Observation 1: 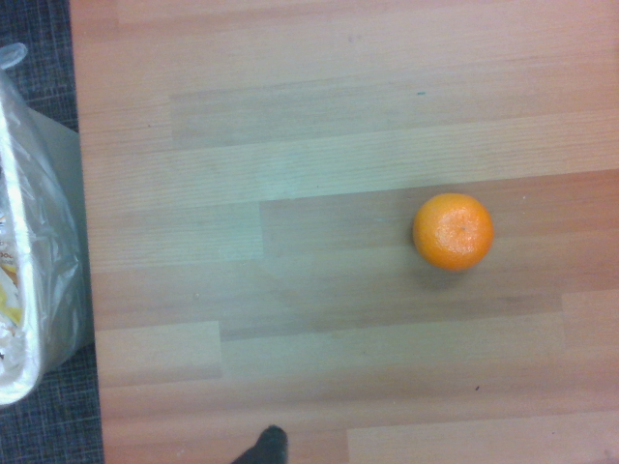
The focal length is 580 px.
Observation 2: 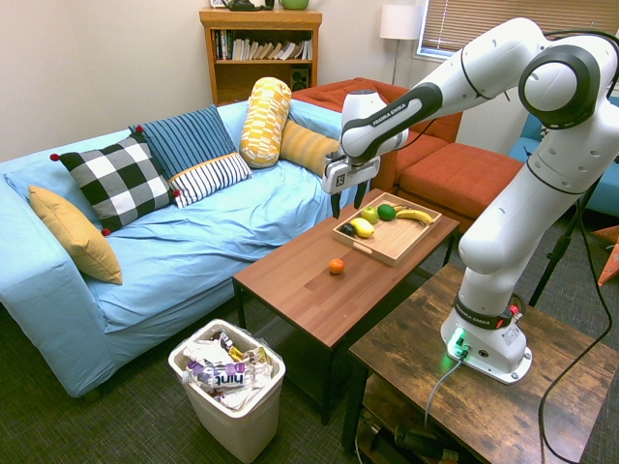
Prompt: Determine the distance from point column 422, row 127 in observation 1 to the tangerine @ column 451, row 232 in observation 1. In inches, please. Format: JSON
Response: {"value_in": 3.3}

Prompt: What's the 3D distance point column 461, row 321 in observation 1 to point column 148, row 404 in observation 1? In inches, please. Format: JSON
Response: {"value_in": 9.0}

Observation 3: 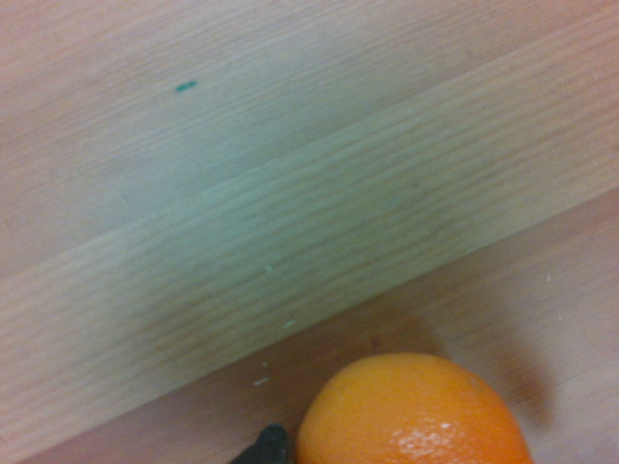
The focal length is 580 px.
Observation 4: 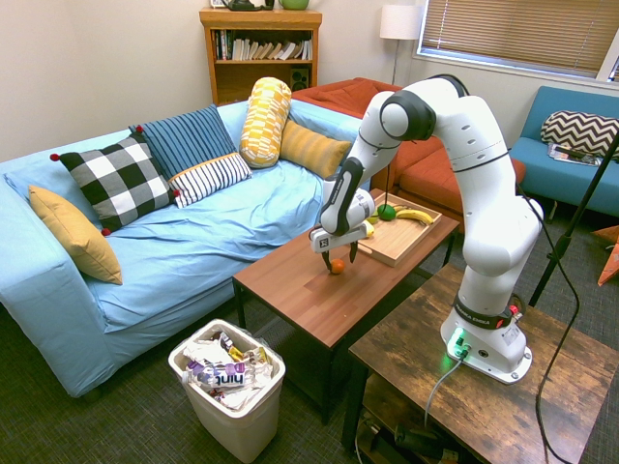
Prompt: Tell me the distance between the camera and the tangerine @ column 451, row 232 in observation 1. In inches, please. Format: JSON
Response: {"value_in": 14.8}

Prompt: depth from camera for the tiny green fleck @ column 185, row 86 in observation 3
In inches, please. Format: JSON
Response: {"value_in": 4.8}

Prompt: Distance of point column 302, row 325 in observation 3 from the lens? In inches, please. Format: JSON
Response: {"value_in": 5.1}

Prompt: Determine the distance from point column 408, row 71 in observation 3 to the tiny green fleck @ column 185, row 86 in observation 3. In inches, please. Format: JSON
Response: {"value_in": 1.9}

